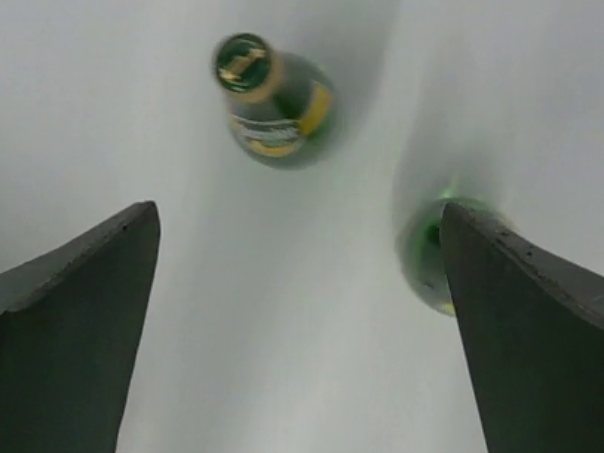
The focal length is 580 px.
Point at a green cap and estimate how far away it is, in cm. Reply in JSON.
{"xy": [245, 64], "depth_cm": 23.7}
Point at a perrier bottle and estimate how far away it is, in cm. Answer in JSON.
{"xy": [278, 97], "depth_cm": 26.8}
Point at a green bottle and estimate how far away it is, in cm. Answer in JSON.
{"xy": [420, 245], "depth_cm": 33.1}
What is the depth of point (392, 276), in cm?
40.2
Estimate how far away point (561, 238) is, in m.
0.393
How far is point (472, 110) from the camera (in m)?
0.409
